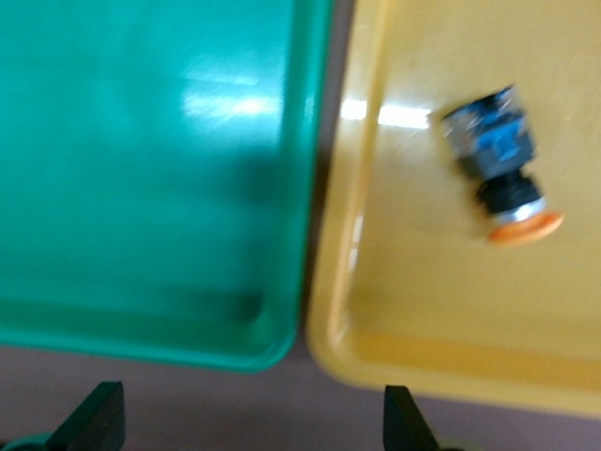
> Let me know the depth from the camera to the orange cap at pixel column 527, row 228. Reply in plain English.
The orange cap at pixel column 527, row 228 sits 23.9 centimetres from the camera.
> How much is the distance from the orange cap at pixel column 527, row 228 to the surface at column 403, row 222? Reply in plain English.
The distance separating the orange cap at pixel column 527, row 228 and the surface at column 403, row 222 is roughly 6.7 centimetres.
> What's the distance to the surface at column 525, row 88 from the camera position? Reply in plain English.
The surface at column 525, row 88 lies at roughly 25.6 centimetres from the camera.
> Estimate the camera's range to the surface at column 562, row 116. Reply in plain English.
The surface at column 562, row 116 lies at roughly 25.9 centimetres from the camera.
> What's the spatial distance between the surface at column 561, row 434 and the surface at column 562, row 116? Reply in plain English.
The 3D distance between the surface at column 561, row 434 and the surface at column 562, row 116 comes to 20.8 centimetres.
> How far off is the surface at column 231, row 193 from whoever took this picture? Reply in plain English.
From the lens, the surface at column 231, row 193 is about 26.7 centimetres away.
